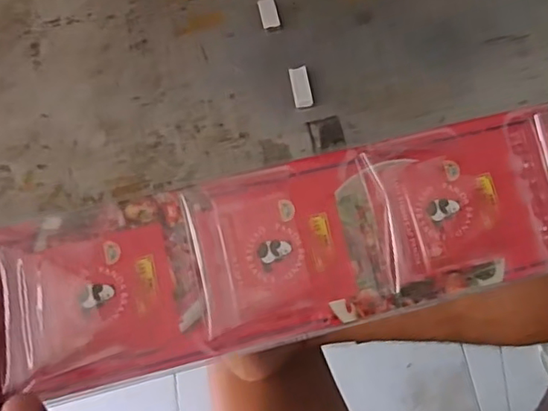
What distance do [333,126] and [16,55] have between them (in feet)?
0.772

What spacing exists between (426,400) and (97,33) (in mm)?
986

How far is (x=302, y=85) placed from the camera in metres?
0.375

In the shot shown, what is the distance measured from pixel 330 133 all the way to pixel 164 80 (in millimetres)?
124

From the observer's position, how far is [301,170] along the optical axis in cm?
35.1

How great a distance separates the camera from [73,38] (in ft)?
1.385

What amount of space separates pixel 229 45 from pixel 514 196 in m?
0.224

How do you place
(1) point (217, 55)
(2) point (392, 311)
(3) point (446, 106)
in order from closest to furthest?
(2) point (392, 311), (3) point (446, 106), (1) point (217, 55)

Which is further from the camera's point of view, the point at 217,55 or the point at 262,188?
the point at 217,55

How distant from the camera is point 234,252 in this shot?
346 millimetres

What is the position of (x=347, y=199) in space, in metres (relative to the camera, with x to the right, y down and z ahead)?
(0.047, -0.004, 0.344)

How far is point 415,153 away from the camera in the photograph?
34.4cm

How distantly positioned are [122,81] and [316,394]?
42.2cm

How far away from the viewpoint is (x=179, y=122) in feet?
1.265

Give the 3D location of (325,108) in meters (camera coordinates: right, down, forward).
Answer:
(0.035, -0.066, 0.372)

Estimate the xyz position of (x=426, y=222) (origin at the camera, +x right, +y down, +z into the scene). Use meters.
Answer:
(0.095, 0.011, 0.336)

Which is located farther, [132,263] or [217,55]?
[217,55]

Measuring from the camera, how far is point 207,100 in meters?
0.388

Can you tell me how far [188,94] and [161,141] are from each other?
3.9 centimetres

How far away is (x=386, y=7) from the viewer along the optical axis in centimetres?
39.4

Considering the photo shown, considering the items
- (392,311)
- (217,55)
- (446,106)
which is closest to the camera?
(392,311)

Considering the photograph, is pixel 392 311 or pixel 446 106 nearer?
pixel 392 311

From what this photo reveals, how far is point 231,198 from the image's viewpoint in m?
0.352
